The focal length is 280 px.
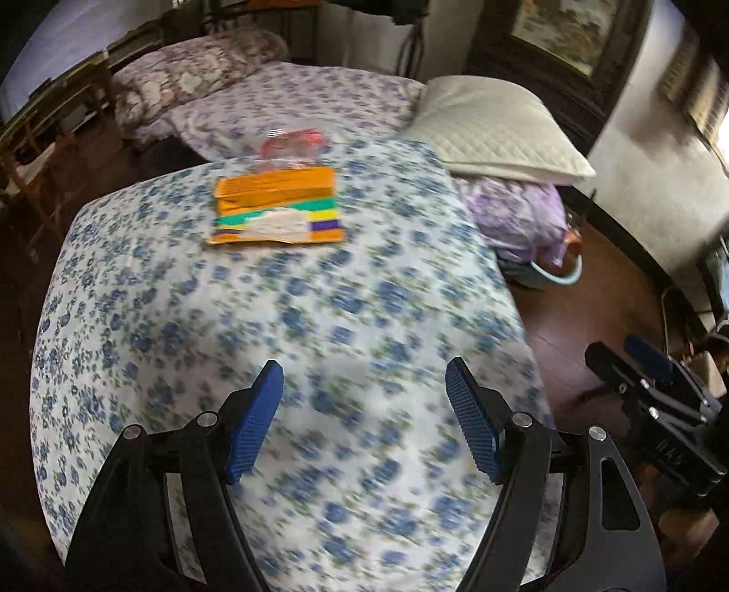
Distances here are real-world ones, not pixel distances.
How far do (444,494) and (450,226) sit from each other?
21.7 centimetres

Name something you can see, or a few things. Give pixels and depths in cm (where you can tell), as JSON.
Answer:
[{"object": "white quilted pillow", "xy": [496, 122], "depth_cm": 42.2}, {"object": "crumpled clear plastic bag", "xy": [291, 142]}, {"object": "orange snack wrapper", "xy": [276, 204], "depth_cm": 22.0}, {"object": "blue-flowered bed sheet", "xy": [319, 318], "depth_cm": 19.1}, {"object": "flowered pillow", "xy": [195, 77]}]

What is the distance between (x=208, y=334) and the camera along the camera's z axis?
175 millimetres

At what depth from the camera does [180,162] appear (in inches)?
40.79

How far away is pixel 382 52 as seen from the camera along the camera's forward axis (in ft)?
3.34

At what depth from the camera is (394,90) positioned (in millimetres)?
824

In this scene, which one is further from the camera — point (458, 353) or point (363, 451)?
point (458, 353)

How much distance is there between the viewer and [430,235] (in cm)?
23.6

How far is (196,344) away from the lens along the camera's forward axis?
170 mm

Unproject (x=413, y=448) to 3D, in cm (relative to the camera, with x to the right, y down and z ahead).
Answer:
(3.0, 9.7, 15.3)

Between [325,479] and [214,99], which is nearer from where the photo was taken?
[325,479]

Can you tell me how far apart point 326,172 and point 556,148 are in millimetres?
431

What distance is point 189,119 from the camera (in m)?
0.65

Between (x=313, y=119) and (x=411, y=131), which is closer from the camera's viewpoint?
(x=411, y=131)

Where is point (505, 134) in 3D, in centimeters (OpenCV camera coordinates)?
(25.3, -28.3, 40.0)

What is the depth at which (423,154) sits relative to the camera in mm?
307

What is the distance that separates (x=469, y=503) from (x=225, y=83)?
4.649 feet

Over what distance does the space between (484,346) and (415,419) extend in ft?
0.24
